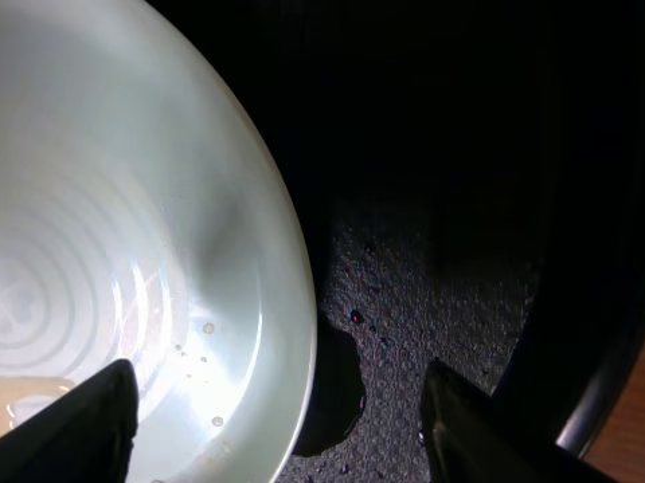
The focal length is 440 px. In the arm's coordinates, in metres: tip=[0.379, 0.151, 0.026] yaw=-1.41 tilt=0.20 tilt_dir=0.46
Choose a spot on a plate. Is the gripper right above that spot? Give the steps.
Plate: at (51, 201)
Where the gripper would land: (280, 341)
Offset right in the image ~ -0.060 m
Offset up in the image ~ 0.039 m
Image right, in the arm's axes = (cos(yaw), sin(yaw)) = (cos(-1.41), sin(-1.41)) = (0.160, -0.987)
Image up, in the arm's axes = (-sin(yaw), cos(yaw)) = (0.987, 0.160)
Move = offset right * image right + offset up * image up = -0.060 * (0.160, -0.987) + 0.039 * (0.987, 0.160) = (0.029, 0.065) m
Target = tip + move = (0.379, 0.151) + (0.029, 0.065) = (0.408, 0.216) m
Length of the move = sqrt(0.029**2 + 0.065**2) = 0.071 m
Lined up (within 0.02 m)? 0.071 >= 0.02, so no
